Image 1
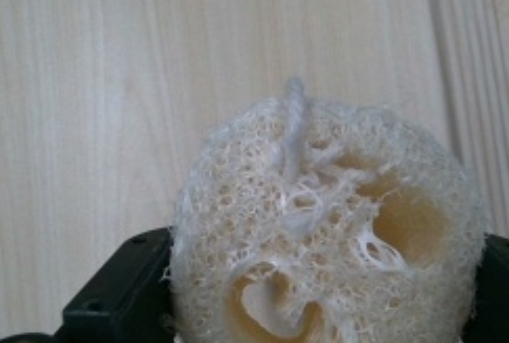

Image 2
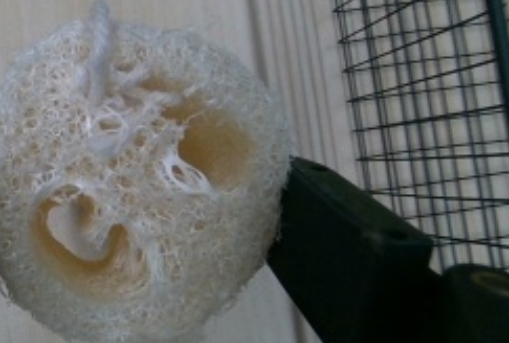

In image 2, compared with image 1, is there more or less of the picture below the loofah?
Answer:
more
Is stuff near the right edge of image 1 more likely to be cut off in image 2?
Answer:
no
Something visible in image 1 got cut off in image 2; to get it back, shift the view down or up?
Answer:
up
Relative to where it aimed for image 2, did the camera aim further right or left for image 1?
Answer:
left
